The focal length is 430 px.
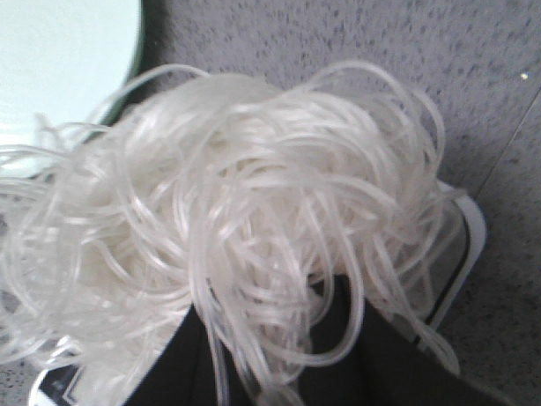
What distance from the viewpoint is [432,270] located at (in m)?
0.173

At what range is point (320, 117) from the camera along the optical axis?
0.122 meters

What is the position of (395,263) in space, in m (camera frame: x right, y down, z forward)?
(0.037, 0.018, 0.132)

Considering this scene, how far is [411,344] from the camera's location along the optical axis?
3.19 inches

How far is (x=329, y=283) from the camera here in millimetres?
99

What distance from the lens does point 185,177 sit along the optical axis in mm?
121

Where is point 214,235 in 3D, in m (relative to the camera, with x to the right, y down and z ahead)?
(-0.014, 0.008, 0.108)

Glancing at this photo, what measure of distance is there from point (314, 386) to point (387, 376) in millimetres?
19

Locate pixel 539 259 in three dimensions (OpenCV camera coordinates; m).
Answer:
(0.121, 0.025, 0.200)

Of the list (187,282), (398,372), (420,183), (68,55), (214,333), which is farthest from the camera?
(68,55)

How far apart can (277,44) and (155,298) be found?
16.5 cm

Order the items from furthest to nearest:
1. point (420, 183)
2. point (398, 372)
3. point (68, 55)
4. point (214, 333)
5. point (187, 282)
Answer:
point (68, 55) > point (420, 183) > point (187, 282) > point (214, 333) > point (398, 372)

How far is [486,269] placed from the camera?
20.4 cm

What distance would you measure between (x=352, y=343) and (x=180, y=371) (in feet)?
0.106

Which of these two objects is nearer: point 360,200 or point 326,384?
point 326,384

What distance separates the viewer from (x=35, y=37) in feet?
0.884

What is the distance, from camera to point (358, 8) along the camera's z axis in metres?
0.234

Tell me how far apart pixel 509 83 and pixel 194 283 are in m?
0.190

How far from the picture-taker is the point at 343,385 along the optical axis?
0.267 feet

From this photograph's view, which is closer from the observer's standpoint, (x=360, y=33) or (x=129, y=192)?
(x=129, y=192)

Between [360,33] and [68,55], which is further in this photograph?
[68,55]

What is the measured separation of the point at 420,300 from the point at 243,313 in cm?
10.1

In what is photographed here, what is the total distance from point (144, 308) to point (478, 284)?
15.1cm
